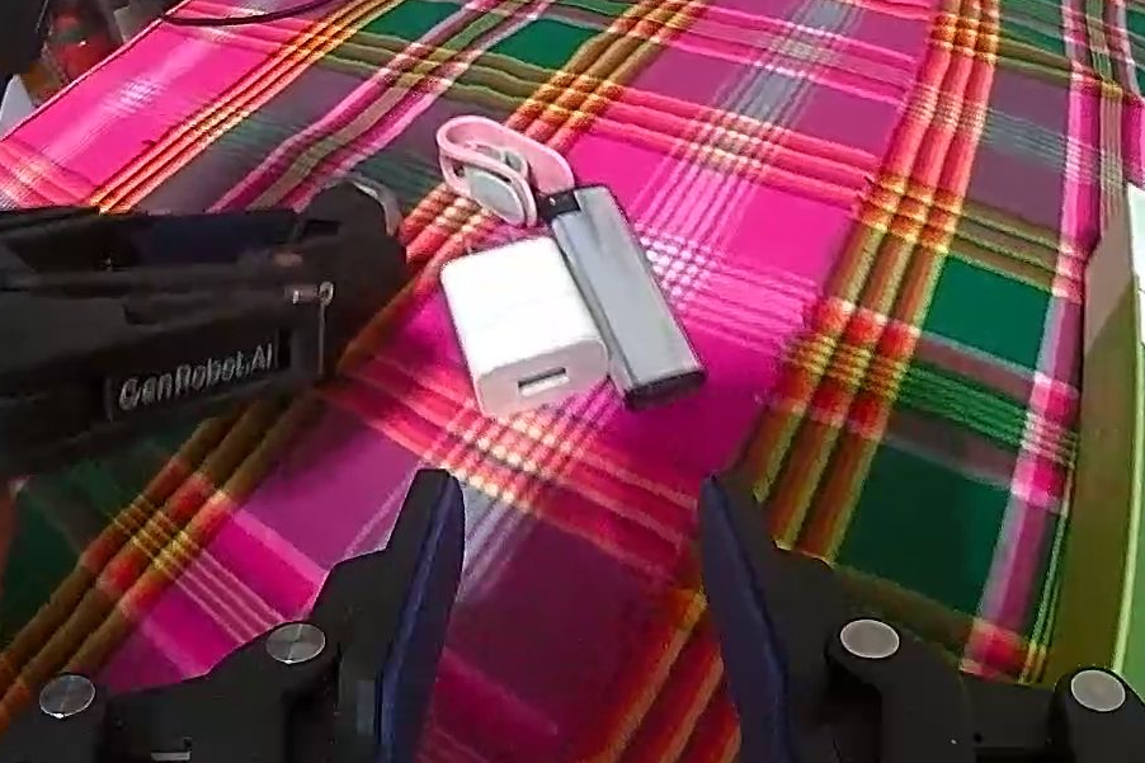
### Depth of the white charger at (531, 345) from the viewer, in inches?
7.2in

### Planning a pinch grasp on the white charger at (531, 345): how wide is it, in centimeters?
3.2cm

